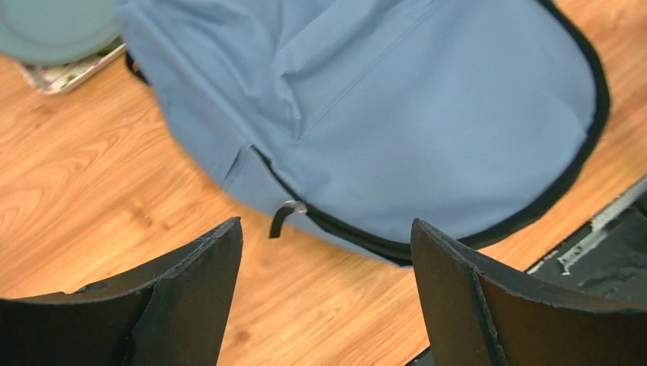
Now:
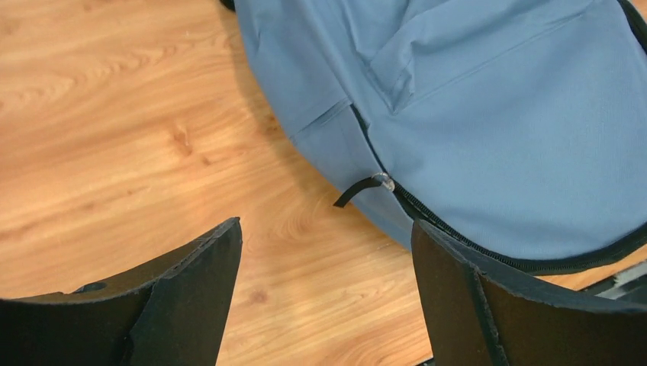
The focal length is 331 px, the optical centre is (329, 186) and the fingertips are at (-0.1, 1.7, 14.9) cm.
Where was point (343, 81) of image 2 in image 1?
[238, 127]
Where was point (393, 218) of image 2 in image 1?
[326, 235]
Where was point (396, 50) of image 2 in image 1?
[272, 86]
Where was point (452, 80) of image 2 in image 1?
[342, 91]
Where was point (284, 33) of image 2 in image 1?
[185, 99]
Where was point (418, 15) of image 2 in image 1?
[282, 49]
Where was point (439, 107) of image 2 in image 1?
[336, 120]
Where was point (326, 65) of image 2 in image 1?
[223, 117]
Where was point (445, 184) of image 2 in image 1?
[356, 191]
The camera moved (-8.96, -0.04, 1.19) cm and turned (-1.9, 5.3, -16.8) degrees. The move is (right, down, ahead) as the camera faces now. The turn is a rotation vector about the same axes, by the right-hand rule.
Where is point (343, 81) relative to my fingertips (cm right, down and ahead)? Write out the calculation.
Same point in image 1: (238, 127)
Lens distortion: small
With the camera's turn undone = (238, 127) rotated by (1.9, -5.3, 16.8) degrees = (227, 85)
Parallax in x = 227 - 343 = -116 px
Pixels from centre = 227 - 329 = -102 px
Depth = (focal length · move right - pixels from centre · move ahead) / parallax = (331 · (-8.96) - (-102) · 1.19) / (-116) = (-2965.76 - (-121.38)) / (-116) = -2844.38 / (-116) = 24.5 cm
Right of the camera = (x - centre x) · depth / focal length = (343 - 329) · 24.5 / 331 = 1.0 cm
Down from the camera = (y - centre y) · depth / focal length = (81 - 186) · 24.5 / 331 = -7.8 cm
Offset = (right, down, depth) - fingertips = (1.0, -7.8, 24.5) - (-0.1, 1.7, 14.9) = (1.1, -9.5, 9.6) cm
Between the fingers? no
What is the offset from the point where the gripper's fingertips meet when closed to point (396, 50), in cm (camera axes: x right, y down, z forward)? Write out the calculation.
Same point in image 1: (272, 86)
Lens distortion: small
With the camera's turn undone = (272, 86) rotated by (1.9, -5.3, 16.8) degrees = (274, 55)
Parallax in x = 274 - 396 = -122 px
Pixels from centre = 274 - 329 = -55 px
Depth = (focal length · move right - pixels from centre · move ahead) / parallax = (331 · (-8.96) - (-55) · 1.19) / (-122) = (-2965.76 - (-65.45)) / (-122) = -2900.31 / (-122) = 23.8 cm
Right of the camera = (x - centre x) · depth / focal length = (396 - 329) · 23.8 / 331 = 4.8 cm
Down from the camera = (y - centre y) · depth / focal length = (50 - 186) · 23.8 / 331 = -9.8 cm
Offset = (right, down, depth) - fingertips = (4.8, -9.8, 23.8) - (-0.1, 1.7, 14.9) = (4.9, -11.5, 8.9) cm
Between the fingers? no
